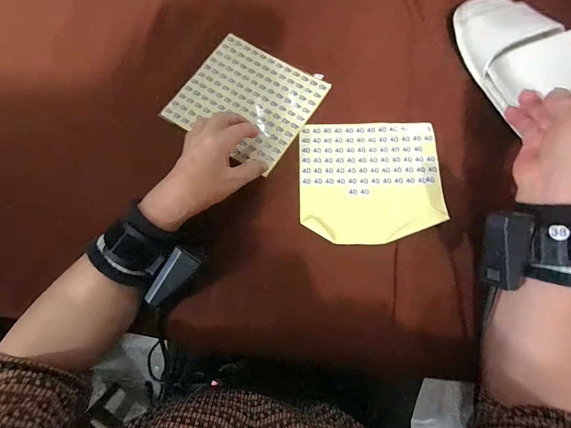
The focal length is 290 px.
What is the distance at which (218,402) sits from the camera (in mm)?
286

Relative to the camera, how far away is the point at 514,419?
246mm

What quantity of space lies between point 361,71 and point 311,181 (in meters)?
0.189

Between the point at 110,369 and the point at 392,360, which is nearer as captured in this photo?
the point at 110,369

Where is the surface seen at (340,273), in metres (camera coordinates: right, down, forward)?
(0.062, 0.067, 0.330)

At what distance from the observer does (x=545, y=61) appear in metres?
0.331

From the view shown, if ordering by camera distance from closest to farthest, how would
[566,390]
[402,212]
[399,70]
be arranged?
[566,390], [402,212], [399,70]

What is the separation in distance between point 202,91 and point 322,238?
10.01 inches

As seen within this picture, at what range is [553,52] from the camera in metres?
0.325

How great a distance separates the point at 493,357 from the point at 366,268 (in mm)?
142

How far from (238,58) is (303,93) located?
0.354 feet

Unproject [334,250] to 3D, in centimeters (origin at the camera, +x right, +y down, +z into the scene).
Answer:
(5.6, 4.2, 33.2)

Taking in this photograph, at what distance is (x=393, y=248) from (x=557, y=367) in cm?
16.4

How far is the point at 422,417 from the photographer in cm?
53.4

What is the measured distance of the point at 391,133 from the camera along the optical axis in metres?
0.371

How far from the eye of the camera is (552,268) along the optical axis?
25.4 centimetres

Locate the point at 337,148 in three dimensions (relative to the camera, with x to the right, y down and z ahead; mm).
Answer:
(65, -83, 368)

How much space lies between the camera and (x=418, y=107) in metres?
0.395

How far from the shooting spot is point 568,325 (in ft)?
0.813

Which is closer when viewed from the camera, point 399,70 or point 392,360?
point 392,360

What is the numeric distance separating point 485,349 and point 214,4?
1.879 feet

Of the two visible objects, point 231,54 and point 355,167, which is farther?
point 231,54

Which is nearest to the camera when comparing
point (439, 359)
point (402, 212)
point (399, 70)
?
point (439, 359)
